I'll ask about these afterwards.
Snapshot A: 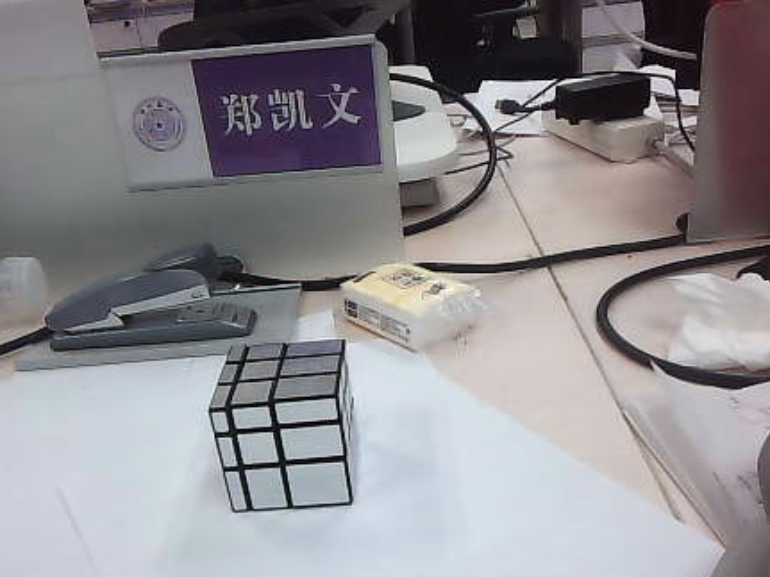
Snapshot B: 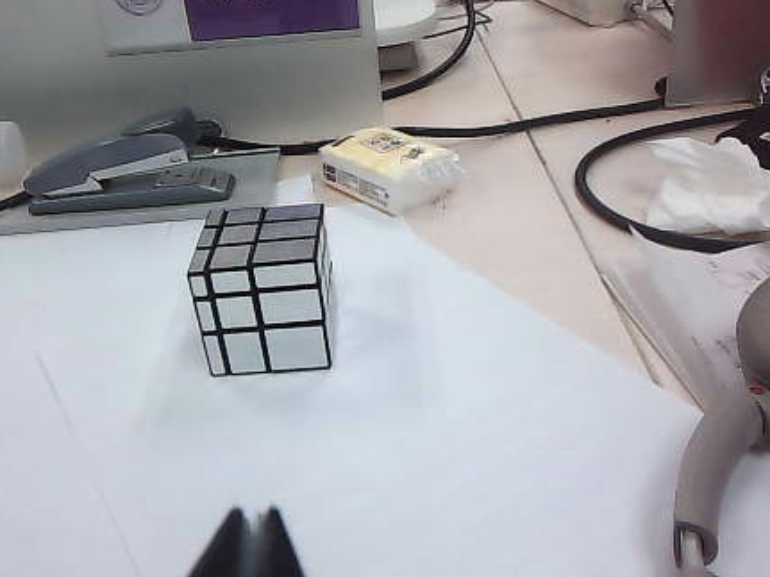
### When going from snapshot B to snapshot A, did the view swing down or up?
up

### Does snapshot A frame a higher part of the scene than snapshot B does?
yes

